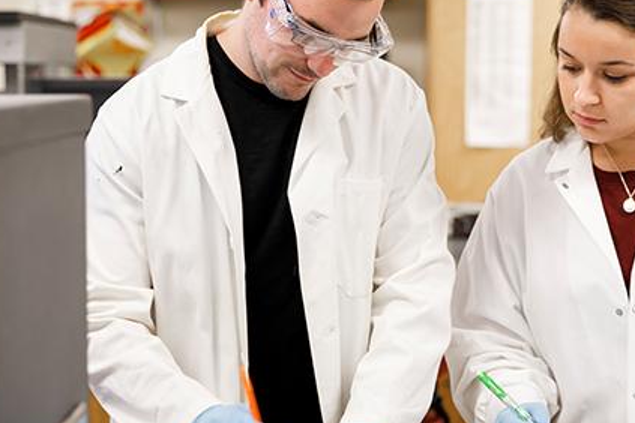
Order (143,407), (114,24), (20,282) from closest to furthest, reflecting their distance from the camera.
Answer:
(20,282) → (143,407) → (114,24)

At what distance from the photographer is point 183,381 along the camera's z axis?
148 cm

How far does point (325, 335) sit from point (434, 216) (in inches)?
10.4

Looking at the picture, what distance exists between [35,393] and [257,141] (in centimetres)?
94

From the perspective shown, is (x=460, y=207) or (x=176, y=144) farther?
(x=460, y=207)

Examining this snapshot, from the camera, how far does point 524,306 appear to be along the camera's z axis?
5.64 ft

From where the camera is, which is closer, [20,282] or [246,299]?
[20,282]

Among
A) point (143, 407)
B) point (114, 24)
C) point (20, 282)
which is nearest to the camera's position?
point (20, 282)

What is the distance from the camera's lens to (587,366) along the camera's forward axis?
1655mm

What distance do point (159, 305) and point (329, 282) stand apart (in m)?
0.25

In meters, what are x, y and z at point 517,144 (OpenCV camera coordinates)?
(1.05, -0.35, 5.77)

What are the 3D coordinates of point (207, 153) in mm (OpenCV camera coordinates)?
(-163, -86, 1631)

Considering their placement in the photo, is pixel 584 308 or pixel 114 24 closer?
pixel 584 308

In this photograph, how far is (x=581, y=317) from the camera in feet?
5.42

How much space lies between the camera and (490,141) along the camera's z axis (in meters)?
5.80

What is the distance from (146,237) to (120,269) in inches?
2.5

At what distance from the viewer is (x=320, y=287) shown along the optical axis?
164 cm

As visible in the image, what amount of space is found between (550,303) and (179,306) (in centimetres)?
56

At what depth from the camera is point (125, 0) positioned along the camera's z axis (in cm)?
617

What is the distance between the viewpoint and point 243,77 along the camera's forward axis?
66.8 inches

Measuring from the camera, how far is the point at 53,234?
2.75 ft

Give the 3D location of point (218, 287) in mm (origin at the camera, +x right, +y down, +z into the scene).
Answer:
(-147, 112, 1632)

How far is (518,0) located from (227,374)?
173 inches
